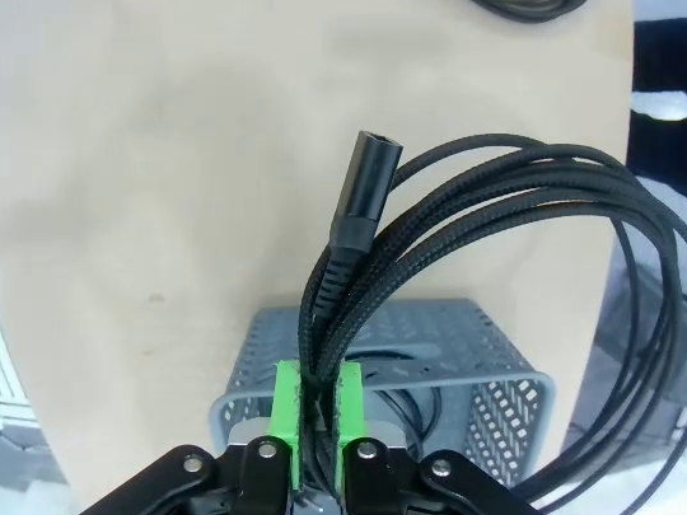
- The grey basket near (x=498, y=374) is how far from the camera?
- Roughly 0.267m.
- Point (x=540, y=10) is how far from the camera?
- Roughly 0.287m.
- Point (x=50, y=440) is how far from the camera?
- Roughly 0.425m.
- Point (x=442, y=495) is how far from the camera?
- Roughly 0.086m.
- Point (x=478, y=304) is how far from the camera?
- Roughly 0.387m.
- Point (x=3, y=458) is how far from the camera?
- Roughly 1.560m.
